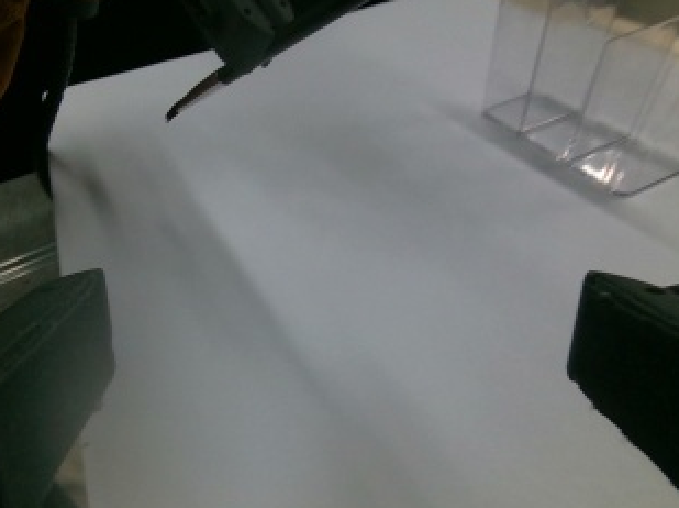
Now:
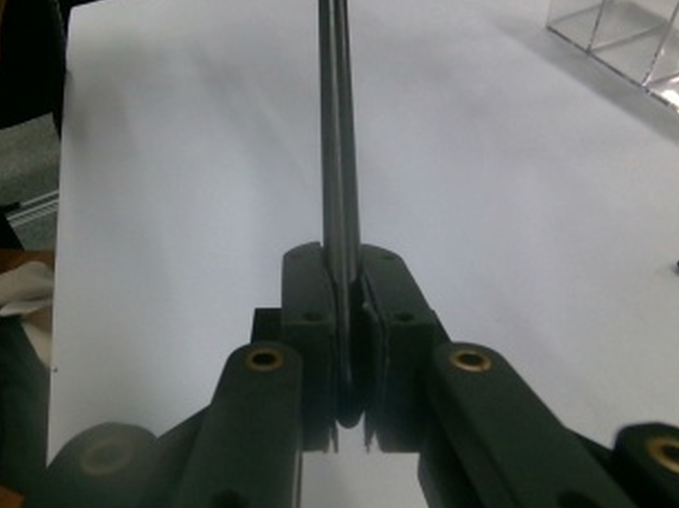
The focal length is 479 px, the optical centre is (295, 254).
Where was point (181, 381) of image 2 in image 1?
[212, 444]
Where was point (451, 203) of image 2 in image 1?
[431, 264]
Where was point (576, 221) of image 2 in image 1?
[536, 273]
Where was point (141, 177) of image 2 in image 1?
[139, 254]
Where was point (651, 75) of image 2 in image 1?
[571, 153]
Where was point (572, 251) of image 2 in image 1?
[537, 299]
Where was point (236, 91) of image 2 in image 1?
[219, 171]
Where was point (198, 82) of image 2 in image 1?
[182, 164]
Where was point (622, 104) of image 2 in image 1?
[553, 176]
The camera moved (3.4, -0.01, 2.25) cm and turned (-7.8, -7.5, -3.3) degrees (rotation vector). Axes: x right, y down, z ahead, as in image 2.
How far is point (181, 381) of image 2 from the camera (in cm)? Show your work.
Match in image 1: (212, 444)
Lens distortion: small
Corrected for the turn = (212, 444) rotated by (7.8, 7.5, 3.3) degrees = (269, 367)
Shift in x = 269 - 181 = 88 px
Pixels from centre = 269 - 295 = -26 px
Depth = (focal length × move right - pixels from centre × move ahead) / shift = (479 × 3.4 - (-26) × 2.25) / 88 = (1628.6 - (-58.5)) / 88 = 1687.1 / 88 = 19.2 cm
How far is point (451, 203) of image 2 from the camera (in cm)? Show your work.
Match in image 1: (431, 264)
Lens distortion: small
Corrected for the turn = (431, 264) rotated by (7.8, 7.5, 3.3) degrees = (504, 208)
Shift in x = 504 - 451 = 53 px
Pixels from centre = 504 - 295 = 209 px
Depth = (focal length × move right - pixels from centre × move ahead) / shift = (479 × 3.4 - 209 × 2.25) / 53 = (1628.6 - 470.25) / 53 = 1158.35 / 53 = 21.9 cm
